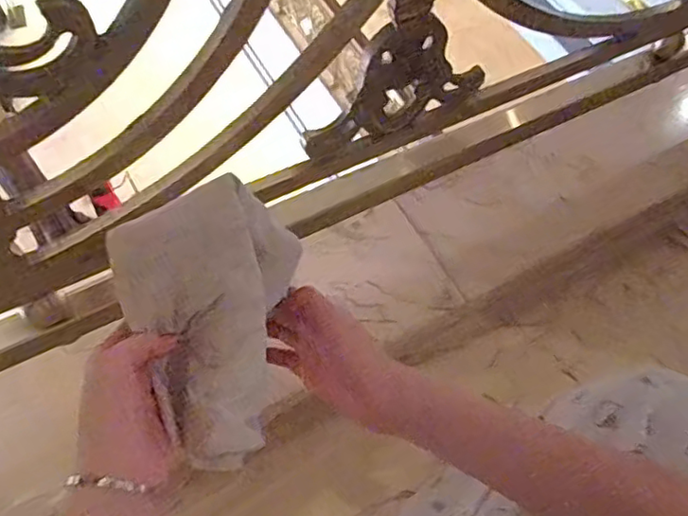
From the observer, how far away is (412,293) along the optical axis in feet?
2.089

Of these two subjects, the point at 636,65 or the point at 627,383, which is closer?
the point at 627,383

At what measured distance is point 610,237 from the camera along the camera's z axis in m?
0.750

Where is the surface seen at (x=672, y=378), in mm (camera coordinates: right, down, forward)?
(245, 90, 449)

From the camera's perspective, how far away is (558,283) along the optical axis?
724 millimetres

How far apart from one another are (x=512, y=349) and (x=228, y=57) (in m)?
0.473

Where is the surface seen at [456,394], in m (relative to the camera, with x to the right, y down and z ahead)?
(0.118, 0.142, 0.628)

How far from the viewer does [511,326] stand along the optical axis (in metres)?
0.693

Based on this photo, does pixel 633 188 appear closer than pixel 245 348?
No

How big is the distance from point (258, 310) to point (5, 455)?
328 mm

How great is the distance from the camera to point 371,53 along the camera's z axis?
1.336 ft

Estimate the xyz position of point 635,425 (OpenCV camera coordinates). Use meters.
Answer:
(0.206, 0.118, 0.425)

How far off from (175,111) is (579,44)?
13.79 inches

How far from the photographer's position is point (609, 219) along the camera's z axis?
756 millimetres

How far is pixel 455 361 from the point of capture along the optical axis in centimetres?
64.5

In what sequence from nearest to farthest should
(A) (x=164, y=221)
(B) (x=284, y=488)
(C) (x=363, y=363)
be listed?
(A) (x=164, y=221) → (C) (x=363, y=363) → (B) (x=284, y=488)

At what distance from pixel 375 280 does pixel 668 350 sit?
36.3 cm

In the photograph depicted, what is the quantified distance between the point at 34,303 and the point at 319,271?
28.6cm

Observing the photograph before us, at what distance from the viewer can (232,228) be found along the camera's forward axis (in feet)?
1.254

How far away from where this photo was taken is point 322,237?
0.669 meters

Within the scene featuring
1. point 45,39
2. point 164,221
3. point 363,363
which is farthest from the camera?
point 363,363

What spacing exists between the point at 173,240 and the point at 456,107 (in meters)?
0.268

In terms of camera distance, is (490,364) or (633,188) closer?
(490,364)
